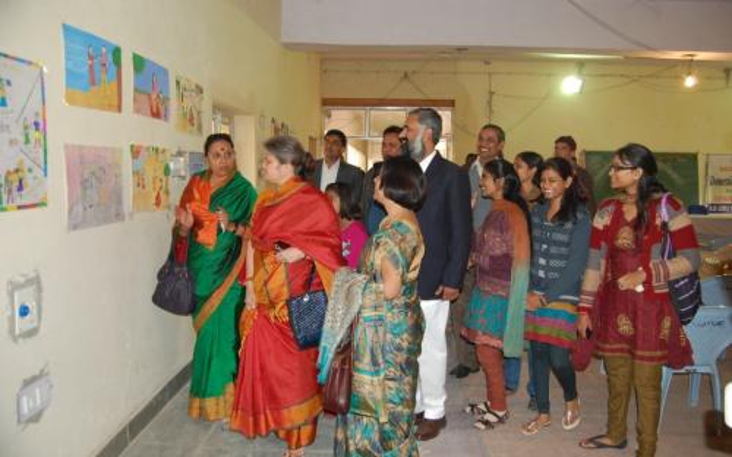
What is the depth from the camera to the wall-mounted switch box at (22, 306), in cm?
214.1
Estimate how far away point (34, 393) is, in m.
2.22
